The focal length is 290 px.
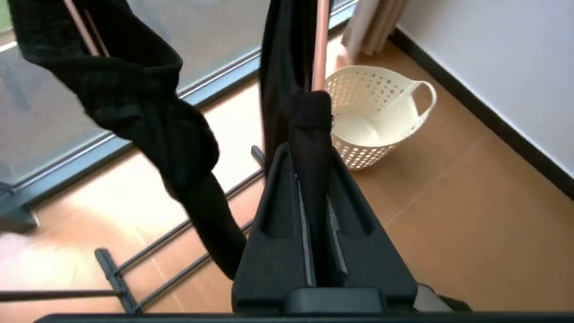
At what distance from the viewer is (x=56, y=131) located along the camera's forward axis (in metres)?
1.128

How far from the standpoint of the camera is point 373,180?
1364 millimetres

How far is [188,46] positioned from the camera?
4.044ft

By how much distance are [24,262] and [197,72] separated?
1.045 metres

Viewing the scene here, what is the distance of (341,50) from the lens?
1.628 metres

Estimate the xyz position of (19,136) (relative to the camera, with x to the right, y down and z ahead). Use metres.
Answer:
(-0.962, -0.092, 1.047)

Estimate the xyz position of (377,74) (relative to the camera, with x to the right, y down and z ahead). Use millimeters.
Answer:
(383, -366, 1206)

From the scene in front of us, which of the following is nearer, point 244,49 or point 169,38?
point 169,38

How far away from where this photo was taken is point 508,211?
1321mm

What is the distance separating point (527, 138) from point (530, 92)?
0.235m

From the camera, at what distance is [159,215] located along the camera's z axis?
1216 mm

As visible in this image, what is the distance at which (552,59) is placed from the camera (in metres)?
1.134

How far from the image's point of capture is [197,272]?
114.0 cm

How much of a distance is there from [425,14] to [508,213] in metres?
1.022

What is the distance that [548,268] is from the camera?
1.222 metres

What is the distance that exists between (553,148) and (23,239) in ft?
7.565

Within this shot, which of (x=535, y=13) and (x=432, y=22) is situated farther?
(x=432, y=22)

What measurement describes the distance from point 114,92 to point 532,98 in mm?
1623

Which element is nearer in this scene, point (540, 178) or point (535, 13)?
point (535, 13)

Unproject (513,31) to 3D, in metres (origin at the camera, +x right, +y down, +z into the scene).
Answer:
(0.933, -0.532, 1.177)

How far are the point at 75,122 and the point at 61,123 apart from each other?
0.049 metres
